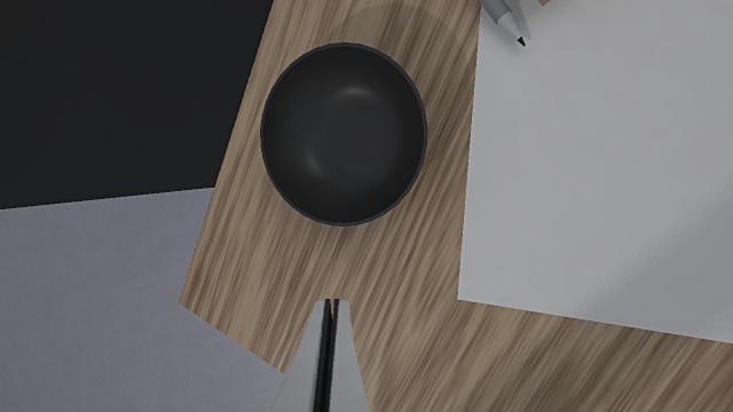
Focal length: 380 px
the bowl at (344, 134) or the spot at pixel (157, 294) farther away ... the spot at pixel (157, 294)
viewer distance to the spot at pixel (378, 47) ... 13.4 inches
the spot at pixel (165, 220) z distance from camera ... 57.1 inches
